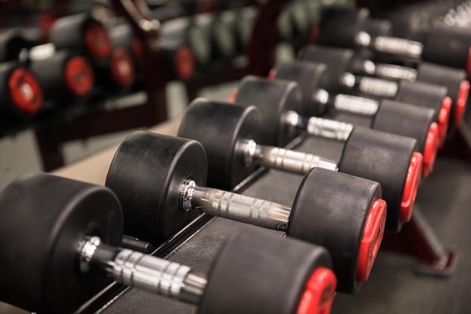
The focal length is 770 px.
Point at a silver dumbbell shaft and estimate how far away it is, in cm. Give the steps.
Position in the image: (143, 271)
Edges: (78, 250), (203, 291)
Size in the image = √((203 − 78)² + (291 − 250)²) = 132 px
Physical size ≈ 13.1 cm
Depth = focal length × physical size ÷ size in the image = 770 × 13.1 ÷ 132 = 76.4 cm
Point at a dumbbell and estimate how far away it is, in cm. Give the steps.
Position in the image: (183, 196)
Edges: (108, 172), (381, 233)
Size in the image = √((381 − 108)² + (233 − 172)²) = 280 px
Physical size ≈ 31.2 cm
Depth = focal length × physical size ÷ size in the image = 770 × 31.2 ÷ 280 = 85.8 cm
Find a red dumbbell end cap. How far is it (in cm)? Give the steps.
Position in the image: (371, 239)
Edges: (360, 281), (380, 199)
Size in the image = √((380 − 360)² + (281 − 199)²) = 84 px
Physical size ≈ 9.0 cm
Depth = focal length × physical size ÷ size in the image = 770 × 9.0 ÷ 84 = 82.5 cm
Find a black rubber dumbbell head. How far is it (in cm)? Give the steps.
Position in the image: (341, 221)
Edges: (317, 168), (365, 279)
Size in the image = √((365 − 317)² + (279 − 168)²) = 121 px
Physical size ≈ 12.8 cm
Depth = focal length × physical size ÷ size in the image = 770 × 12.8 ÷ 121 = 81.5 cm
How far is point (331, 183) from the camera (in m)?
0.83
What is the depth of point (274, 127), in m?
1.12
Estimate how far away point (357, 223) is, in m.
0.80
